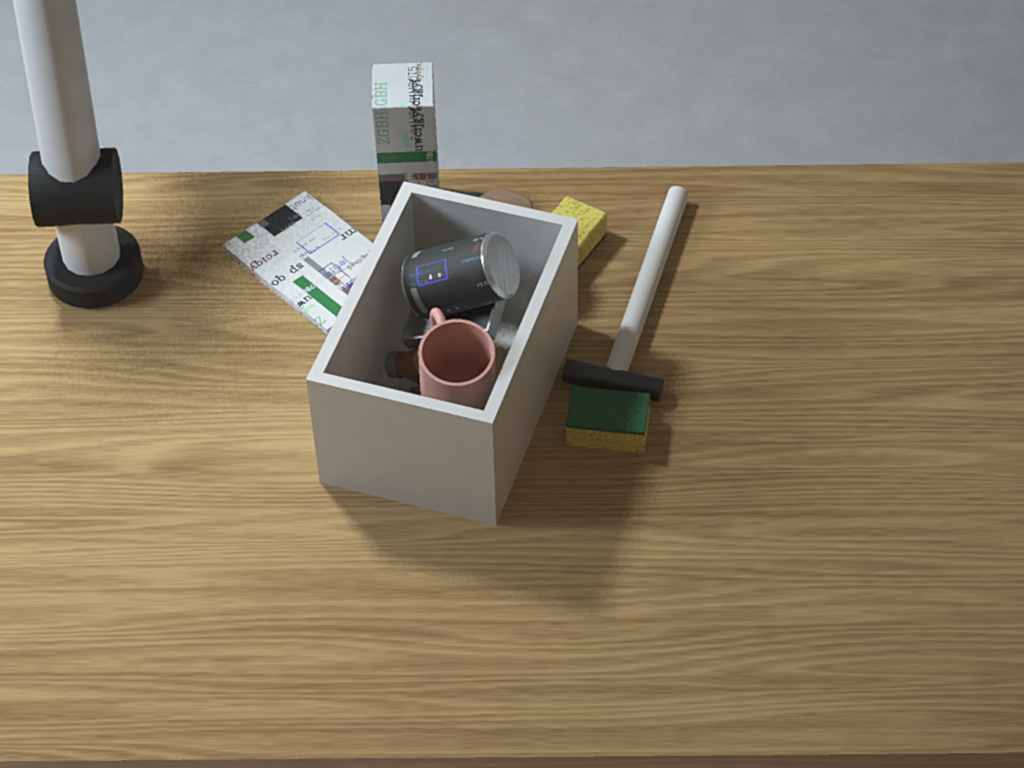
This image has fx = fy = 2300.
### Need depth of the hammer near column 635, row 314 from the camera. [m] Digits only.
2.59

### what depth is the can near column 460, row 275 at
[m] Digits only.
2.43

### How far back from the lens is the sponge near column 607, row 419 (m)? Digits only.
2.48

